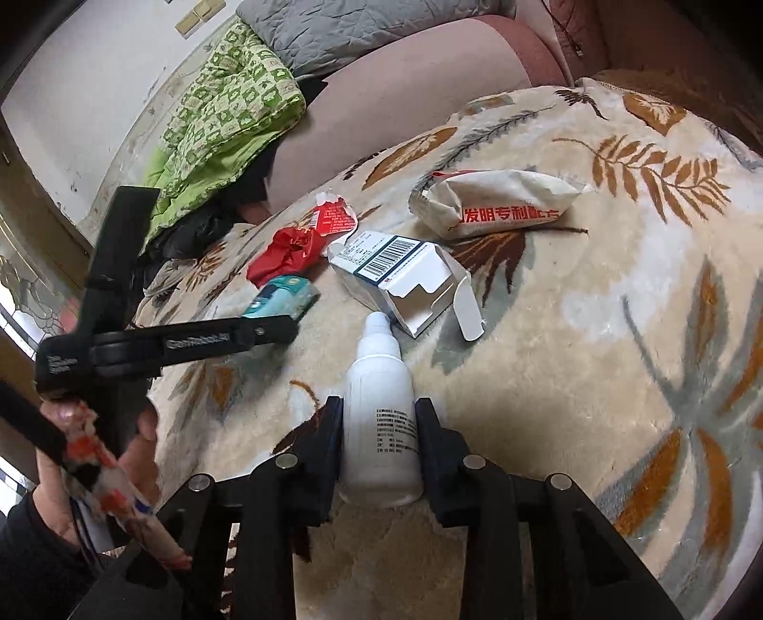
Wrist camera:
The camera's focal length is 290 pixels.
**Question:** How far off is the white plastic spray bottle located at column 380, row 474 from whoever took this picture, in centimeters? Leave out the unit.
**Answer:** 8.7

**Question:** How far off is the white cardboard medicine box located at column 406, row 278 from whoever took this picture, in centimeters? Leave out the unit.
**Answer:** 13.7

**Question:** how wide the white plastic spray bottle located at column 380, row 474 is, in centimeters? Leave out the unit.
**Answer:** 2.7

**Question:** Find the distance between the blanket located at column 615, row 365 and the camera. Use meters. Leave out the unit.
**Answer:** 0.085

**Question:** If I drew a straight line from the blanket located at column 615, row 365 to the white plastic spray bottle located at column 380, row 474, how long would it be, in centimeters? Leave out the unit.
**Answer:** 9.7

